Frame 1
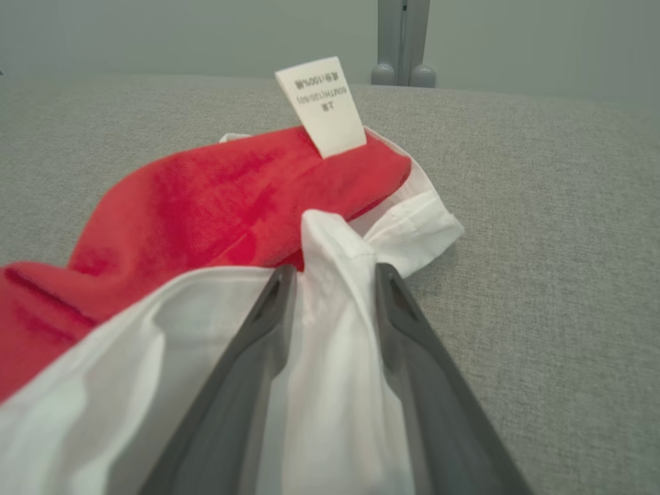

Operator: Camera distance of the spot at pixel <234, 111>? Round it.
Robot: 26 cm.
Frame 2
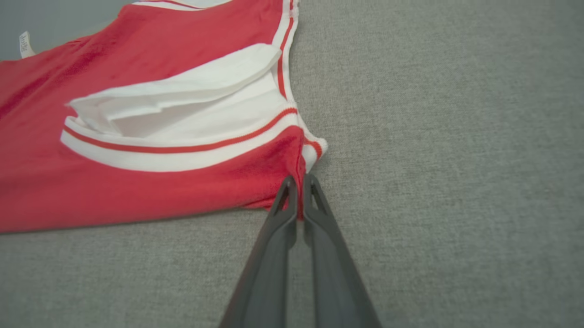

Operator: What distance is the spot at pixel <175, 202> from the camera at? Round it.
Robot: 11 cm.
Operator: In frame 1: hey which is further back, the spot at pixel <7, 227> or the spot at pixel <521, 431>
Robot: The spot at pixel <7, 227>.
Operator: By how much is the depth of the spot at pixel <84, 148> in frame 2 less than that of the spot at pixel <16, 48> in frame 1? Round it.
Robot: 58 cm.
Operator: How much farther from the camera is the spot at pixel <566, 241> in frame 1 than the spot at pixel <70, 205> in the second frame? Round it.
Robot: 4 cm.
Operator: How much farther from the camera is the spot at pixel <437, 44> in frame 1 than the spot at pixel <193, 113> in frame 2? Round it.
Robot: 37 cm.
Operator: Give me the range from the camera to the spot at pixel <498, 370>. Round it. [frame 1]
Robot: 13 cm.
